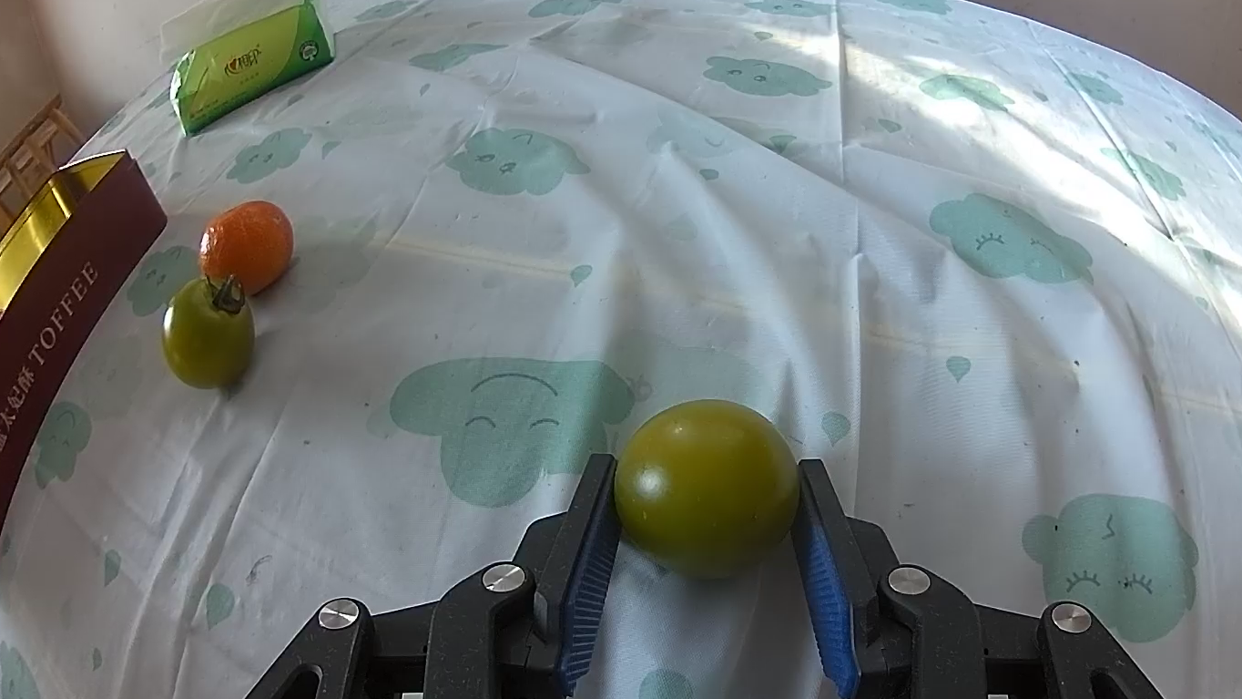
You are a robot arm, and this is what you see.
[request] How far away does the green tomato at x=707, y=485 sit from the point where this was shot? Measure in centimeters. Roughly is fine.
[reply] 10 cm or so.
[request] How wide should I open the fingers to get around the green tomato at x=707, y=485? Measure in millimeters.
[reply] That'd be about 35 mm.
